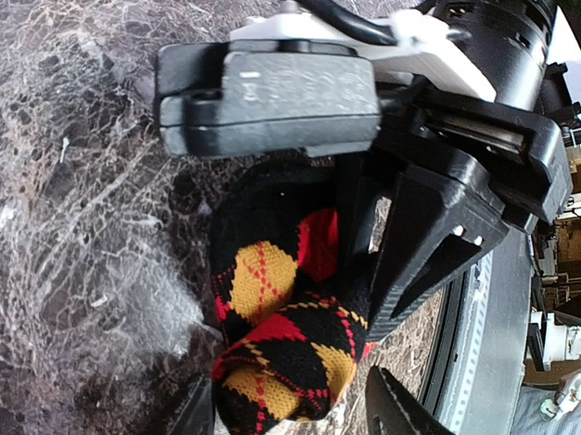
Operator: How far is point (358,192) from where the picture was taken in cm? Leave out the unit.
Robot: 12.2
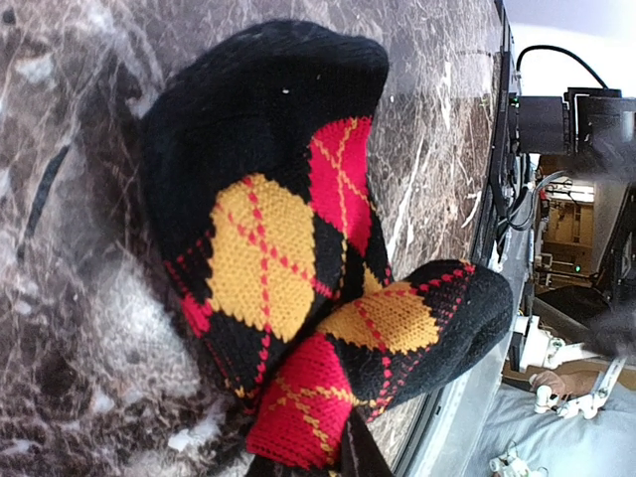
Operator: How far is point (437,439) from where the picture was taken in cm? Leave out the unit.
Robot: 25.4
